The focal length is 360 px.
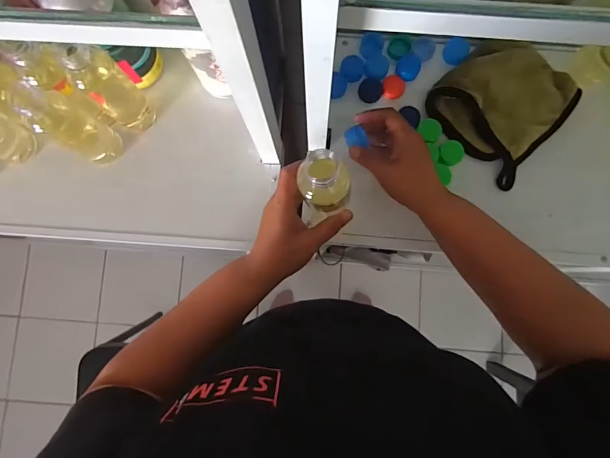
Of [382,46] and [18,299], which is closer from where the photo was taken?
[382,46]

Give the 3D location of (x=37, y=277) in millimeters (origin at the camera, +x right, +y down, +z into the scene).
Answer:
(-938, 170, 1264)

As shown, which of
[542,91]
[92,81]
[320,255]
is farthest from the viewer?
[320,255]

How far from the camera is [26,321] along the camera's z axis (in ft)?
4.109

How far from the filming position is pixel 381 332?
0.476m

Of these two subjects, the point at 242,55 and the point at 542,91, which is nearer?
the point at 242,55

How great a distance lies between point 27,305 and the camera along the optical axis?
4.113 feet

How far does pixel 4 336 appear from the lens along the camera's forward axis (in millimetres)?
1230

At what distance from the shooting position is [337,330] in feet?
1.581

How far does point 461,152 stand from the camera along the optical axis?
46.5 cm

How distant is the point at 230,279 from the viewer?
389 millimetres

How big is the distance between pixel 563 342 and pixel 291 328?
0.297 meters

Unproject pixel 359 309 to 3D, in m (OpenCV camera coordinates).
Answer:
(0.074, 0.109, 0.487)

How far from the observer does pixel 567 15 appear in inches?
10.26

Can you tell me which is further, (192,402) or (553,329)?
(553,329)

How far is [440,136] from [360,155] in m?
0.126

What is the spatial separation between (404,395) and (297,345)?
0.145 metres

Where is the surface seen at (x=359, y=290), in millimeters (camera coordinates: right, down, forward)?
(196, 219, 1295)

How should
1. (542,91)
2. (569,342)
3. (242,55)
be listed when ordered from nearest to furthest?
(242,55) → (569,342) → (542,91)

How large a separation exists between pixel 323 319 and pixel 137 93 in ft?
1.256

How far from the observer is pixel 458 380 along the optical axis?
0.420 m

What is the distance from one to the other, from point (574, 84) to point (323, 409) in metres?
0.528

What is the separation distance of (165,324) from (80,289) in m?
1.161
